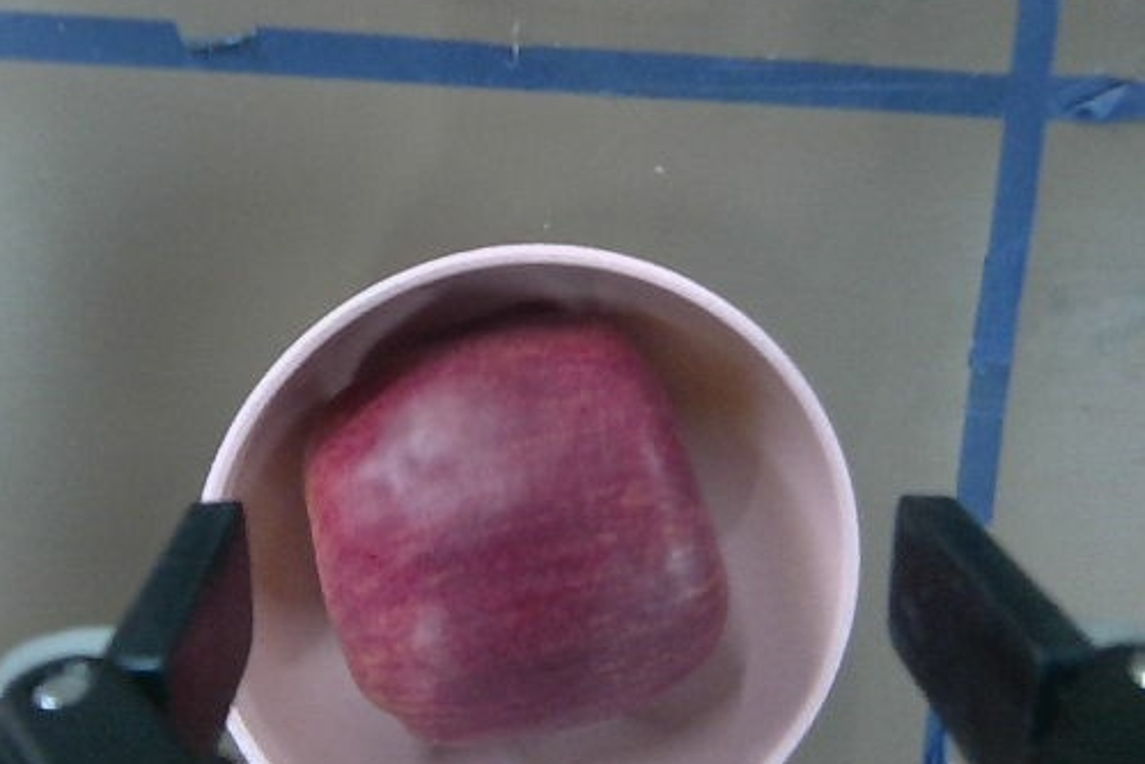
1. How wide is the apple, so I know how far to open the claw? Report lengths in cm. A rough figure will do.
7 cm.
